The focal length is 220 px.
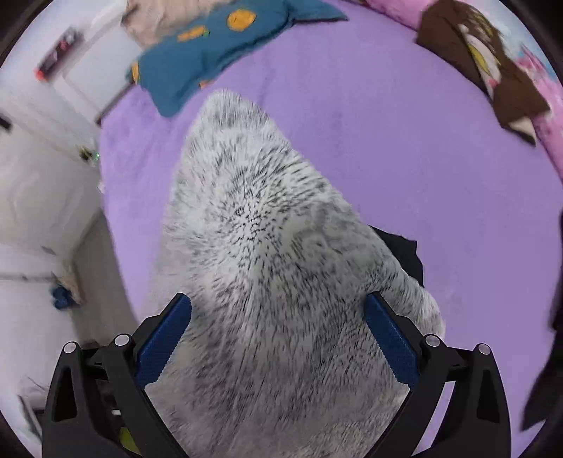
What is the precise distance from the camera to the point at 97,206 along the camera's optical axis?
110.2 cm

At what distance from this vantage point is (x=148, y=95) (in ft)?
1.579

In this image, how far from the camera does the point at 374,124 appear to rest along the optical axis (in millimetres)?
324

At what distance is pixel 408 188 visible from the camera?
0.289m

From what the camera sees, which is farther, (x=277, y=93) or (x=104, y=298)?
(x=104, y=298)

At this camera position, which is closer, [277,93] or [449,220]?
[449,220]

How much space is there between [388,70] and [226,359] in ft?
1.948

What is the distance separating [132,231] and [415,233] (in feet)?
1.739

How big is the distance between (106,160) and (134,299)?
45.7 centimetres

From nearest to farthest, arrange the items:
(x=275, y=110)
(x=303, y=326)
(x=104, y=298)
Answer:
(x=303, y=326) < (x=275, y=110) < (x=104, y=298)

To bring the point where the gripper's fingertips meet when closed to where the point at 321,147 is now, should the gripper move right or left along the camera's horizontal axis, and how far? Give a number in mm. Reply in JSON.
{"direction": "right", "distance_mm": 74}

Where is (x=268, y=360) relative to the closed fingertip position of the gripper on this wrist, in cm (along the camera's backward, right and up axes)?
(0.5, -0.7, -4.3)

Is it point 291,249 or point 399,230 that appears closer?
point 291,249

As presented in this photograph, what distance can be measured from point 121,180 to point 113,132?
265 mm

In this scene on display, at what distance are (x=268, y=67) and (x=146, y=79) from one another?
40.5 centimetres

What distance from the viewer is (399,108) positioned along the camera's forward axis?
0.317 meters

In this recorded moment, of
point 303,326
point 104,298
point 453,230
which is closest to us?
point 303,326

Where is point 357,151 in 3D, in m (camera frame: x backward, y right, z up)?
(-0.323, 0.134, 0.142)

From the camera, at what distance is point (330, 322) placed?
12.5cm

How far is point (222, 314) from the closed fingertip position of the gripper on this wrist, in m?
0.039

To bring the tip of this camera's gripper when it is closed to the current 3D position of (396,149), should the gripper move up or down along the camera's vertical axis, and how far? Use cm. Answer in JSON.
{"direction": "up", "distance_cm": 18.6}

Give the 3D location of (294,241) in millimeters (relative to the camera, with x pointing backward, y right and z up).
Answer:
(-129, 10, -3)

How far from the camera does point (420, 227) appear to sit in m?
0.272

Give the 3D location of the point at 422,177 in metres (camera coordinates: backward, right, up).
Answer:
(-0.285, 0.236, 0.097)

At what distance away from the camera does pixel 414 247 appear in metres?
0.269

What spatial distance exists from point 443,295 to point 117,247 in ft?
2.156

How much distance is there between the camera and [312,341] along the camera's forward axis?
12.4 cm
